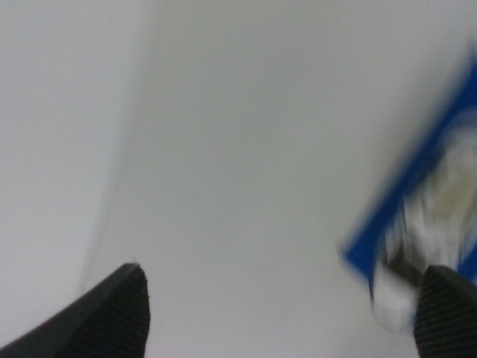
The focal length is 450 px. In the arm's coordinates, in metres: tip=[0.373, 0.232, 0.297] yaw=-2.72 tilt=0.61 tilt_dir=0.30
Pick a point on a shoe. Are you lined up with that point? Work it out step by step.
Shoe: at (450, 199)
Where the gripper would land if it went straight down: (460, 154)
Gap right in the image ≈ -0.001 m
Gap up in the image ≈ -0.028 m
Image right, in the arm's axes = (cos(yaw), sin(yaw)) = (cos(-2.72), sin(-2.72)) = (-0.912, -0.409)
Image up, in the arm's axes = (-sin(yaw), cos(yaw)) = (0.409, -0.912)
Move = gap right * image right + gap up * image up = -0.001 * (-0.912, -0.409) + (-0.028) * (0.409, -0.912) = (-0.011, 0.026) m
Goal = tip + move = (0.373, 0.232) + (-0.011, 0.026) = (0.362, 0.258) m
Distance to move = sqrt((-0.011)^2 + 0.026^2) = 0.028 m
Lined up (within 0.02 m)? 0.028 >= 0.02, so no
